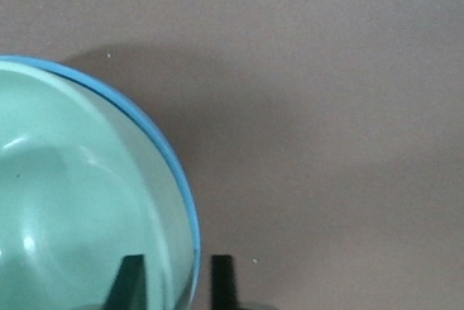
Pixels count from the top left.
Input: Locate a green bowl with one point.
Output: (5, 217)
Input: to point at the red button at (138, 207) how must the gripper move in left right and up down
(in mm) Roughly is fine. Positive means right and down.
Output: red button not visible
